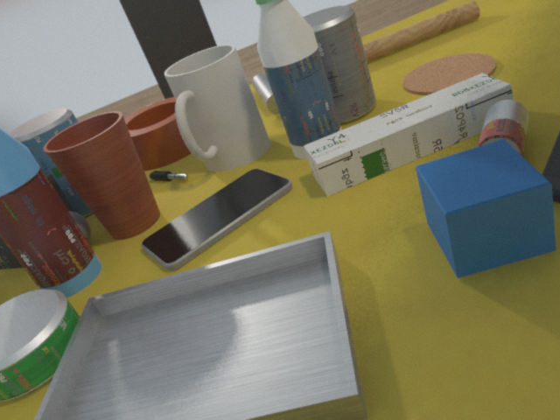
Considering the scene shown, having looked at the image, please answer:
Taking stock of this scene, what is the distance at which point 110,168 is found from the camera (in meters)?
0.470

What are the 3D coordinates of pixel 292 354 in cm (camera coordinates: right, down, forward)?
(0.8, 8.7, 31.3)

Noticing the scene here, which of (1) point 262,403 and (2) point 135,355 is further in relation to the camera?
(2) point 135,355

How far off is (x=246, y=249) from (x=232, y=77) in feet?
0.645

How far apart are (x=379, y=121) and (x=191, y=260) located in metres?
0.208

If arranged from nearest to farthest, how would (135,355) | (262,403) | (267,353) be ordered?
(262,403)
(267,353)
(135,355)

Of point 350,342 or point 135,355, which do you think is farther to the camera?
point 135,355

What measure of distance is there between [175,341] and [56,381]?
78 millimetres

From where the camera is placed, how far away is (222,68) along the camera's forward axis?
520 millimetres

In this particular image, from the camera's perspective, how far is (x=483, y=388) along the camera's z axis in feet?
0.849

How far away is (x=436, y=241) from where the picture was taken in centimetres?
36.2

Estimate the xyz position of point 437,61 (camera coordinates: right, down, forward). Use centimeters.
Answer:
(19.0, -17.9, 62.6)

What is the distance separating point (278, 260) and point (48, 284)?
211 millimetres

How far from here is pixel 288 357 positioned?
0.313 m

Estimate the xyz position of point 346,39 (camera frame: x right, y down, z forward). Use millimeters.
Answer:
(67, -172, 527)

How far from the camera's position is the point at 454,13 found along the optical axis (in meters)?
0.702

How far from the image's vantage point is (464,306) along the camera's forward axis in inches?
12.03

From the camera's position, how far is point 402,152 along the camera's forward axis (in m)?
0.453

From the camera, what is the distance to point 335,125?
20.55 inches

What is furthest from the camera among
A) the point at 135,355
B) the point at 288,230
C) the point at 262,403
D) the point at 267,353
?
the point at 288,230

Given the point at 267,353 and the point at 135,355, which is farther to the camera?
the point at 135,355

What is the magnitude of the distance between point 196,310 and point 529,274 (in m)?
0.224

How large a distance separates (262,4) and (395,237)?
0.800 ft
